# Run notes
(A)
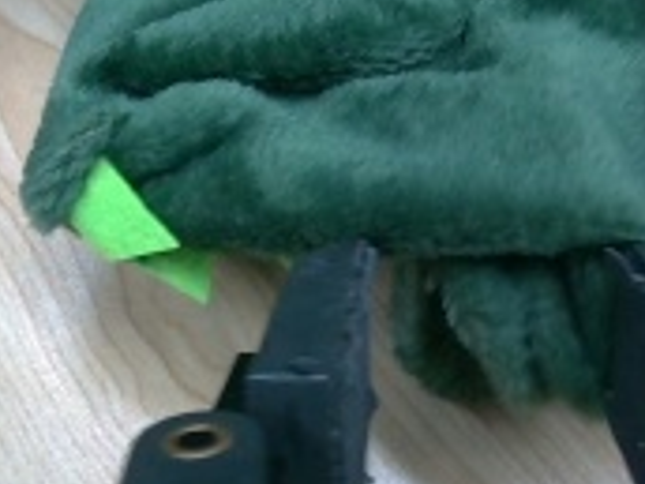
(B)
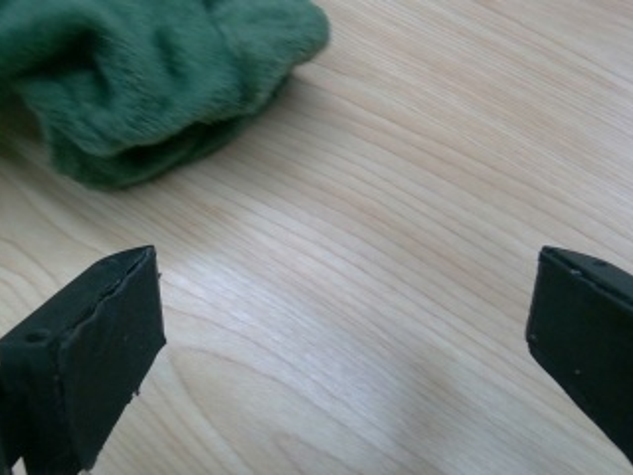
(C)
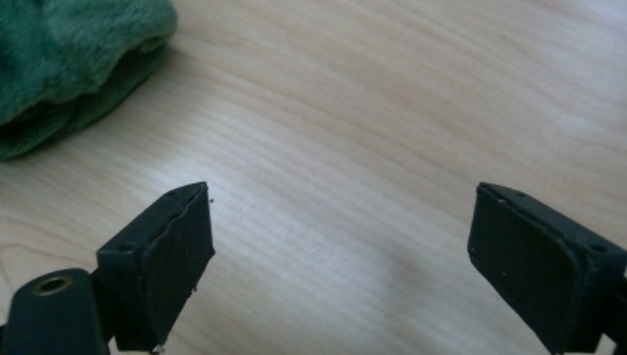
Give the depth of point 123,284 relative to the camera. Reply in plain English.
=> Point 123,284 sits 6.0 centimeters from the camera.
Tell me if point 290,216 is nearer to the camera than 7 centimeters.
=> no
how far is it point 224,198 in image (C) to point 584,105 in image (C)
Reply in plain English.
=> The Euclidean distance from point 224,198 in image (C) to point 584,105 in image (C) measures 18.3 centimeters.
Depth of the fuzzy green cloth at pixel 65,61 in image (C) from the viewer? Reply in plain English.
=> The z-distance from the camera to the fuzzy green cloth at pixel 65,61 in image (C) is 11.3 centimeters.
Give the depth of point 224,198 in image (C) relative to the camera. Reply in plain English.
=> The range from the camera to point 224,198 in image (C) is 13.5 centimeters.
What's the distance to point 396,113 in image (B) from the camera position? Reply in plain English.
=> Along the camera's viewing axis, point 396,113 in image (B) is 17.8 centimeters out.
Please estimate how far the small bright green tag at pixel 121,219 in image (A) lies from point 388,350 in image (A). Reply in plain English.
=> The small bright green tag at pixel 121,219 in image (A) and point 388,350 in image (A) are 5.8 centimeters apart.
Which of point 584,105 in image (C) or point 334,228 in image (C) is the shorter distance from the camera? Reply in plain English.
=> Looking at point 584,105 in image (C) and point 334,228 in image (C), what sits nearer the lens is point 334,228 in image (C).
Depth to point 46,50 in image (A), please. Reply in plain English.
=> Point 46,50 in image (A) has a depth from the camera of 18.3 centimeters.
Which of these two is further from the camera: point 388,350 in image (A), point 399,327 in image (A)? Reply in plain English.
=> Ranking point 388,350 in image (A) and point 399,327 in image (A) by depth, the farther comes out as point 388,350 in image (A).
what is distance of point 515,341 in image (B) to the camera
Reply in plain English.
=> The camera is separated from point 515,341 in image (B) by 13.6 centimeters.
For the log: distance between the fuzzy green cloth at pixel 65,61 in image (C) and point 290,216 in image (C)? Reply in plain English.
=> The direct distance between the fuzzy green cloth at pixel 65,61 in image (C) and point 290,216 in image (C) works out to 9.9 centimeters.
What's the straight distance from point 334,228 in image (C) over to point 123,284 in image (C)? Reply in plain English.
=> Going straight from point 334,228 in image (C) to point 123,284 in image (C) covers 8.4 centimeters.
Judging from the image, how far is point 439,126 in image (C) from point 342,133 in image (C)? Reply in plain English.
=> Between point 439,126 in image (C) and point 342,133 in image (C), the distance is 4.8 centimeters.
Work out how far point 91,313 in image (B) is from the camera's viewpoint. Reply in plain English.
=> The depth of point 91,313 in image (B) is 6.6 centimeters.
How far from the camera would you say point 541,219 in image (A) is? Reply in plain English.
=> The distance from the camera to point 541,219 in image (A) comes out to 9.4 centimeters.
